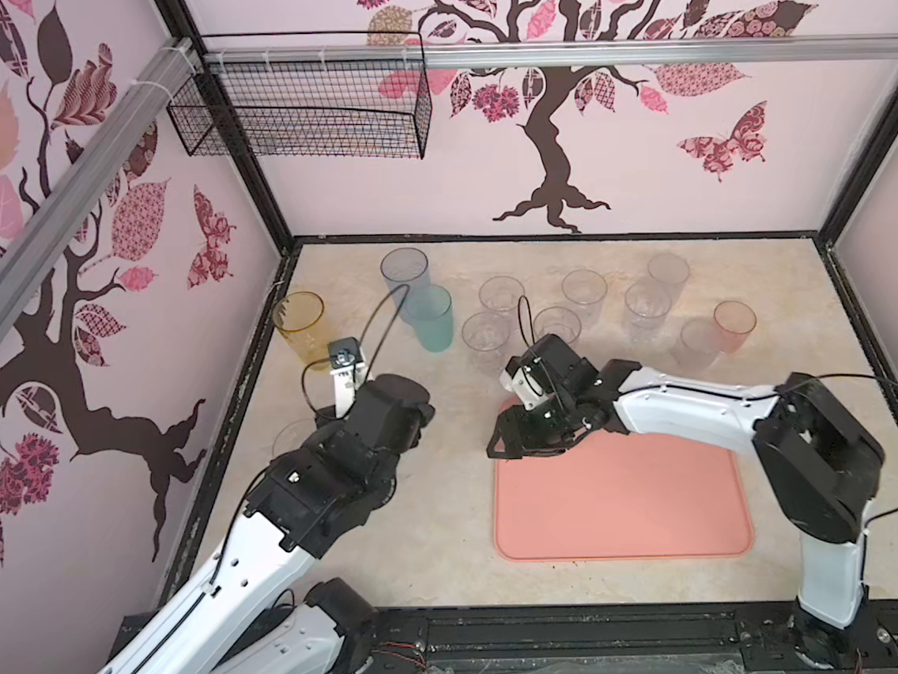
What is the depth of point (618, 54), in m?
0.95
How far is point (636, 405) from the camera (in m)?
0.62
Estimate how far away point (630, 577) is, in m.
0.81
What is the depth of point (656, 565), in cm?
82.3
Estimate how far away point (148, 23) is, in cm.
84.4
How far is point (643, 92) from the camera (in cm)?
103.2
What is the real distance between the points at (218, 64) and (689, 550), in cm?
104.4
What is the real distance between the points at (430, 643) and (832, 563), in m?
0.52
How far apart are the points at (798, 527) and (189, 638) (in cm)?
51.1
